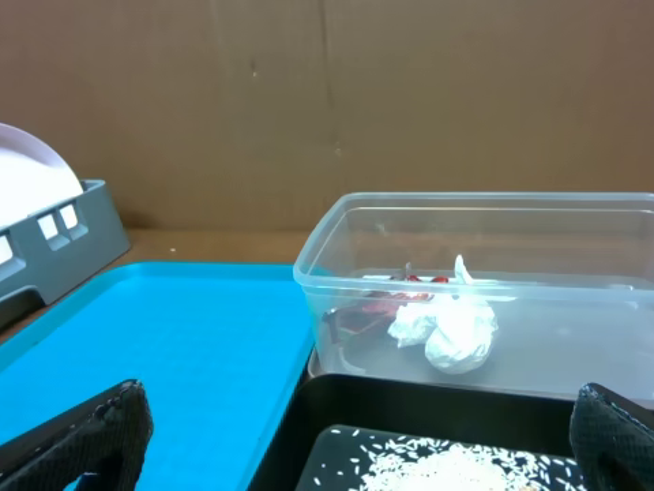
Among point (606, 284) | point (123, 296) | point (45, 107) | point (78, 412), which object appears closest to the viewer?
point (78, 412)

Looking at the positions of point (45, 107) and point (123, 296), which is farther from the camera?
point (45, 107)

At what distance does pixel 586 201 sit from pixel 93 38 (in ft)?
2.16

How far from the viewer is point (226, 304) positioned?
49.4 cm

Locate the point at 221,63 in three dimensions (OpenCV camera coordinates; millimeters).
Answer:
(-139, -242, 595)

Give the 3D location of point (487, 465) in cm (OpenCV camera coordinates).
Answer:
(10.3, 14.1, 27.6)

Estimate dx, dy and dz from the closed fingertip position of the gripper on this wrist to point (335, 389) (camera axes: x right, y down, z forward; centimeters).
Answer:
(0.0, 6.7, 21.9)

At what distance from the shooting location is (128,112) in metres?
0.67

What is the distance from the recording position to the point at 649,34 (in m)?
0.45

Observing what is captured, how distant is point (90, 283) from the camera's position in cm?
54.0

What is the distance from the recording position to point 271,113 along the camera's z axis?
607 mm

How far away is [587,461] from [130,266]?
0.57m

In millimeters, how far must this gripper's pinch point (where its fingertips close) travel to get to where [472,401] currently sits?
221

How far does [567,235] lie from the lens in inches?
16.83

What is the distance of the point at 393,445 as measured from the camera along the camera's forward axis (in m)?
0.30

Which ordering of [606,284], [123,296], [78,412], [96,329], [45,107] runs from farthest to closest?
[45,107]
[123,296]
[96,329]
[606,284]
[78,412]

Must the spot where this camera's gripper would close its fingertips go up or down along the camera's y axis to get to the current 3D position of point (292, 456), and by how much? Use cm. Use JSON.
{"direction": "down", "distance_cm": 10.2}

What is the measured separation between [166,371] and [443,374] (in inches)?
9.45

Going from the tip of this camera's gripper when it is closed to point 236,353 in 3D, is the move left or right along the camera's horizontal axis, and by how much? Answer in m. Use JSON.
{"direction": "left", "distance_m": 0.089}

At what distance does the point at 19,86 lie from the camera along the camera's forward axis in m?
0.70

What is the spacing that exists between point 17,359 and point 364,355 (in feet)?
1.12

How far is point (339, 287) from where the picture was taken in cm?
31.0

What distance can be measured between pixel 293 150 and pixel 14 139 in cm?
34.6

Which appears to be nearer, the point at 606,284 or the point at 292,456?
the point at 292,456

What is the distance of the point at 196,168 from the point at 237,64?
16.8 cm

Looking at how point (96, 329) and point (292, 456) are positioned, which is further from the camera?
point (96, 329)

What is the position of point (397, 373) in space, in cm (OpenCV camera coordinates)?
(5.5, 9.9, 34.0)
